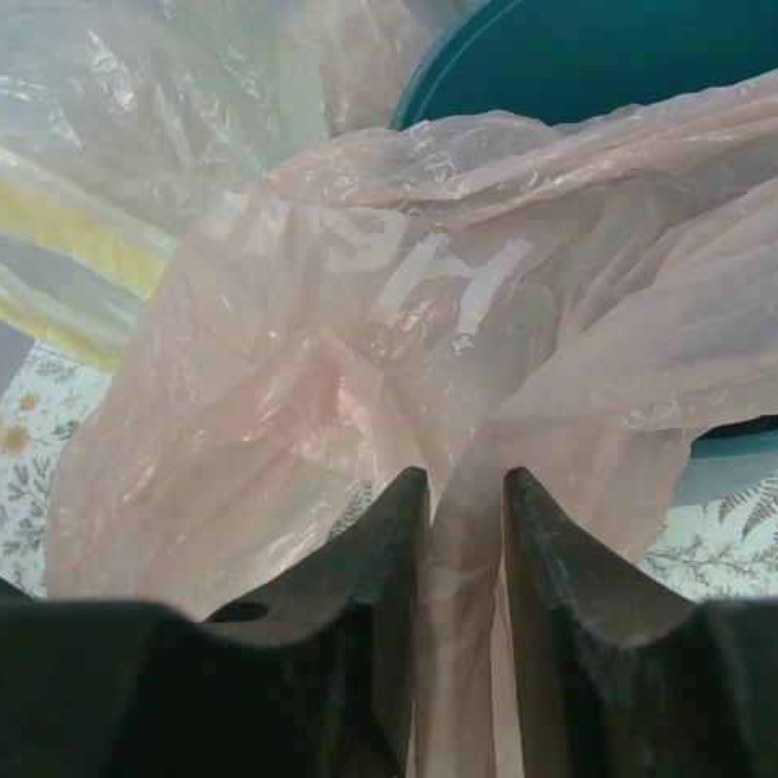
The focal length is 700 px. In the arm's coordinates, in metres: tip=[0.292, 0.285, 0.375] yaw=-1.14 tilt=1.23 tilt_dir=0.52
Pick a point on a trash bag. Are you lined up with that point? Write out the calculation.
Trash bag: at (498, 292)
Where the gripper would land if it went straight down: (464, 483)
Error right in the image ≈ -0.002 m
Error up in the image ≈ 0.072 m
Image right, in the arm's axes = (cos(yaw), sin(yaw)) = (cos(-1.14), sin(-1.14)) = (0.418, -0.909)
Image up, in the arm's axes = (-sin(yaw), cos(yaw)) = (0.909, 0.418)
Move = error right · image right + error up · image up = -0.002 · (0.418, -0.909) + 0.072 · (0.909, 0.418) = (0.065, 0.032) m
Target = tip + move = (0.292, 0.285) + (0.065, 0.032) = (0.357, 0.317) m
Distance to move = √(0.065² + 0.032²) = 0.072 m
Lined up (within 0.02 m)? 0.072 ≥ 0.02, so no
